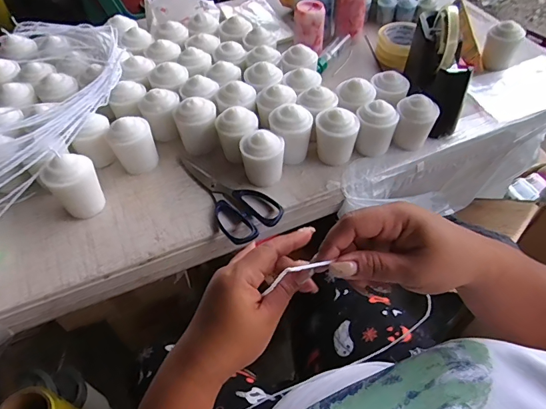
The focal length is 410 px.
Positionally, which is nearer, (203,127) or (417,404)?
(417,404)

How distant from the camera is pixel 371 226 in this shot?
27.7 cm

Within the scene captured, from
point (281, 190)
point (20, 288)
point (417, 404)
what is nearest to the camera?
point (417, 404)

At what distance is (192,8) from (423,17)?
0.404 metres

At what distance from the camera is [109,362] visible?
112.7cm

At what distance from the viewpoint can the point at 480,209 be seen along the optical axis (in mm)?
723

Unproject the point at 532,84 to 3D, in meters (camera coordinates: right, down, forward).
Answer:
(0.440, -0.200, 0.693)

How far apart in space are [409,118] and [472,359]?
1.188ft

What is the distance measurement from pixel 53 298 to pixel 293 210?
0.307 metres

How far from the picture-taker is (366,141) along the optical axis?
57.1 centimetres

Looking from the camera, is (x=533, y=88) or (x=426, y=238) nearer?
(x=426, y=238)

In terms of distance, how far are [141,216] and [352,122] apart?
30.3 cm

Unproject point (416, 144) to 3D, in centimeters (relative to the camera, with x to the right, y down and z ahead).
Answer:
(20.7, -8.5, 58.9)

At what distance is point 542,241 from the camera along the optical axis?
70.8 cm

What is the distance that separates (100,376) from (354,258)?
1.117 m

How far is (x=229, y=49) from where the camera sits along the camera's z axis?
0.685 metres

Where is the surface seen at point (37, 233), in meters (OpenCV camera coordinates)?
(-0.292, 0.038, 0.517)

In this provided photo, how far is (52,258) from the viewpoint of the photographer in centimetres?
48.8

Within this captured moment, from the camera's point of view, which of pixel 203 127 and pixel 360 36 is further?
pixel 360 36

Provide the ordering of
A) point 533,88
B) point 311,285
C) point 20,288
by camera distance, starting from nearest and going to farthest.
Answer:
point 311,285 < point 20,288 < point 533,88

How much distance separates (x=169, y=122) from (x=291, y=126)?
7.08 inches

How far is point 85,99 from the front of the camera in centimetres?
57.2

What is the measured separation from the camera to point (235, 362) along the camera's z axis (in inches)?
11.40
